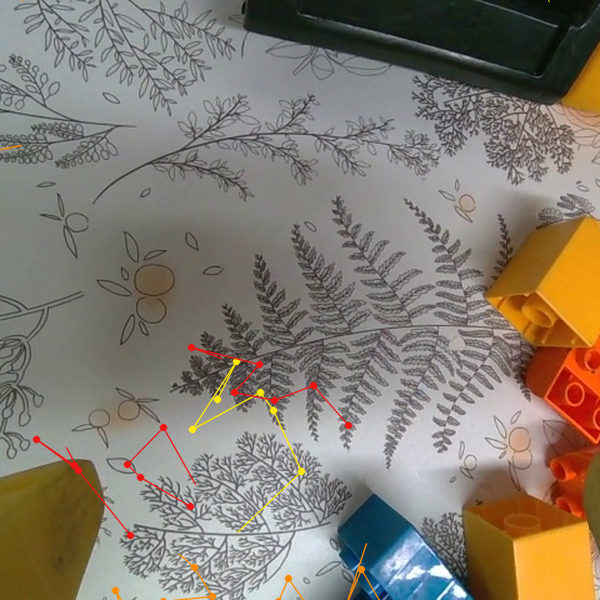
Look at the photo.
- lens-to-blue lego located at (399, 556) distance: 150 mm
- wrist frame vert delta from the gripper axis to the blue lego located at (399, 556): down: 65 mm
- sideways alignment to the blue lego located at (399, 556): right: 19 mm
